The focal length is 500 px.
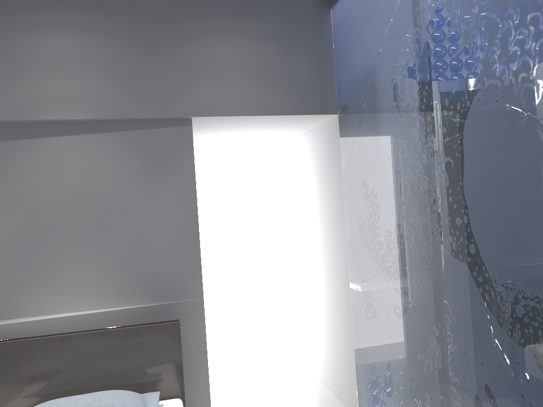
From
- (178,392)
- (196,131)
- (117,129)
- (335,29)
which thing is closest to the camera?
(178,392)

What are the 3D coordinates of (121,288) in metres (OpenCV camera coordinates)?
(-0.88, 0.50, 2.94)

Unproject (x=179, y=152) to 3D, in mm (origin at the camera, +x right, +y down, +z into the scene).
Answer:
(-553, -310, 3037)

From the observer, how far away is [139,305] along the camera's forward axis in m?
2.96

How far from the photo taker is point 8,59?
2.77 metres

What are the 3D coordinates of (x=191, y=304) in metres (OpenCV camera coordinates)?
(-0.48, 0.61, 3.02)

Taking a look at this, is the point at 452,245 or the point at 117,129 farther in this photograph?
the point at 117,129

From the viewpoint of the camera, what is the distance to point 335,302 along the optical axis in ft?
11.8

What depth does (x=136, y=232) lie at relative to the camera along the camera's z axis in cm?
296

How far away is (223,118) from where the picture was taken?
3152mm

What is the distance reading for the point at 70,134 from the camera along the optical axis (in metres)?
2.89

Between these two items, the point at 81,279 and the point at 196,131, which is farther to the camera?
the point at 196,131

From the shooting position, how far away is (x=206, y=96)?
120 inches

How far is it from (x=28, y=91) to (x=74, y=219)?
2.47 feet

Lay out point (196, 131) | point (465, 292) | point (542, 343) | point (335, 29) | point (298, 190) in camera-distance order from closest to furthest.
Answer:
point (542, 343)
point (465, 292)
point (335, 29)
point (196, 131)
point (298, 190)

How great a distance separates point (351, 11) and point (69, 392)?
2.64m

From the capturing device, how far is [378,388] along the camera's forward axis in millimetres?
2908

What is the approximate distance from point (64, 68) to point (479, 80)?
86.6 inches

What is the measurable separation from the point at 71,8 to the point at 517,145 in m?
2.46

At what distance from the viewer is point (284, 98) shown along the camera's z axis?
10.4ft

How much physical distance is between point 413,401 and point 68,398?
5.50 feet

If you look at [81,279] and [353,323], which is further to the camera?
[353,323]

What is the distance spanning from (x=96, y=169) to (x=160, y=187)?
0.38 meters
